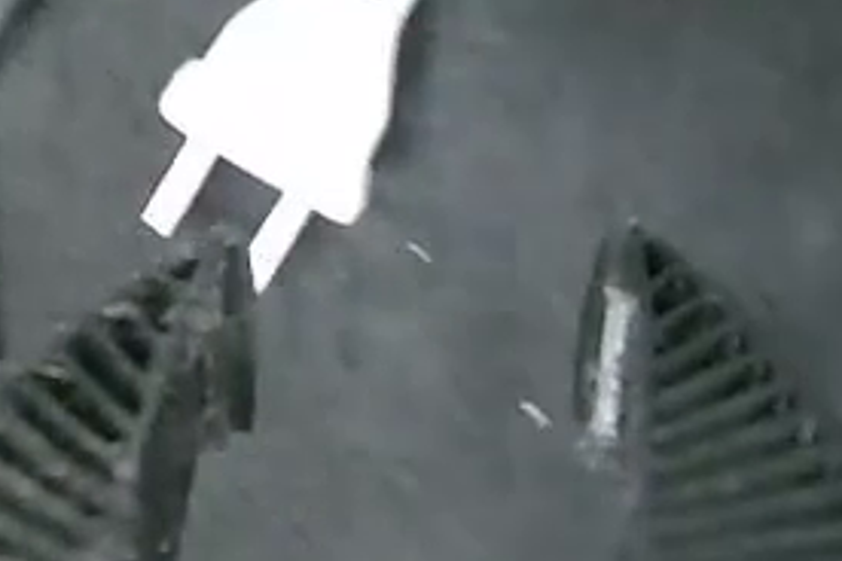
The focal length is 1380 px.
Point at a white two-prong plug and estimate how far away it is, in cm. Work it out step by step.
Position in the image: (291, 92)
Opposite edges: (221, 35), (392, 91)
Size in pixels = sqrt((392 - 221)**2 + (91 - 35)**2) = 180 px
Physical size ~ 2.1 cm
Depth = focal length * physical size / size in pixels = 1380 * 2.1 / 180 = 16.1 cm
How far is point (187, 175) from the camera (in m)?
0.170
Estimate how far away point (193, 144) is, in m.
0.168
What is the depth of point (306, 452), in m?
0.182
